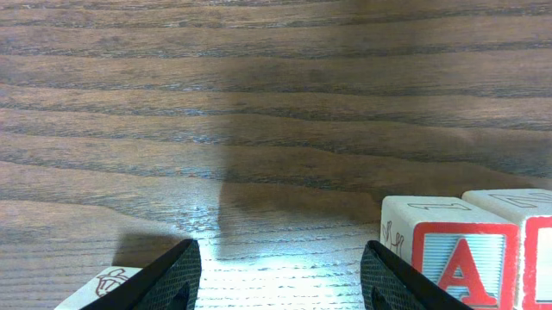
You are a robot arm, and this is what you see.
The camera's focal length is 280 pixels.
How far off is the faint reddish drawing at column 108, row 279 from the hand's fingertips?
0.070 m

left or right for the block at column 447, row 236
Right

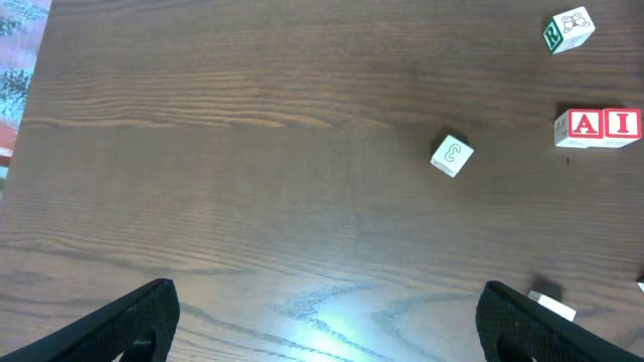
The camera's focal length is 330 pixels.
How far off is the pale block at column 580, row 122 from the hand's fingertips?
0.344 m

